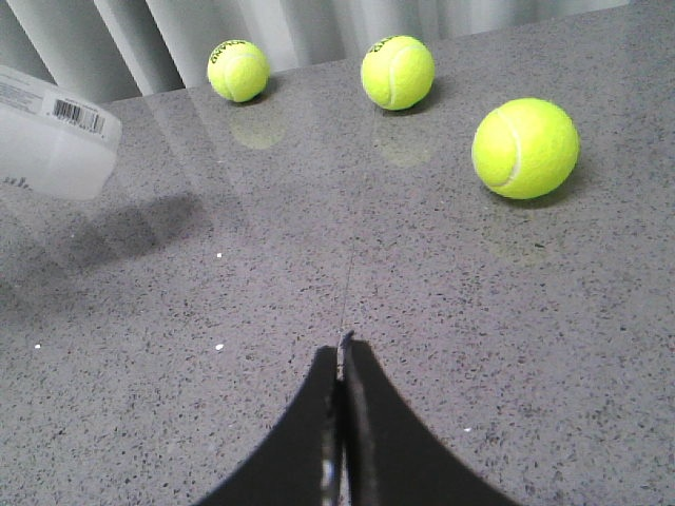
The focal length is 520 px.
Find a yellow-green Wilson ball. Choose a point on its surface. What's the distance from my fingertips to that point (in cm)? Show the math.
Where the fingertips would meet: at (347, 383), depth: about 11.7 cm
Yellow-green Wilson ball: at (237, 69), depth: about 56.2 cm
Forward = object depth - fingertip depth = 56.2 - 11.7 = 44.5 cm
Right of the fingertips: about -10.7 cm
Down from the fingertips: about -21.7 cm
Distance = sqrt(forward^2 + right^2 + down^2) = sqrt(44.5^2 + (-10.7)^2 + (-21.7)^2) = 50.7 cm
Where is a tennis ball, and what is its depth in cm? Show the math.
Pixel: (525, 142)
Edges: (490, 113), (561, 183)
Size in pixels = sqrt((561 - 490)^2 + (183 - 113)^2) = 100 px
Physical size: about 6.5 cm
Distance = focal length * physical size / size in pixels = 520 * 6.5 / 100 = 33.8 cm
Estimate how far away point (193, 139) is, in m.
0.560
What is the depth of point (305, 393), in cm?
9.1
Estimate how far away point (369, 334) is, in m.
0.309
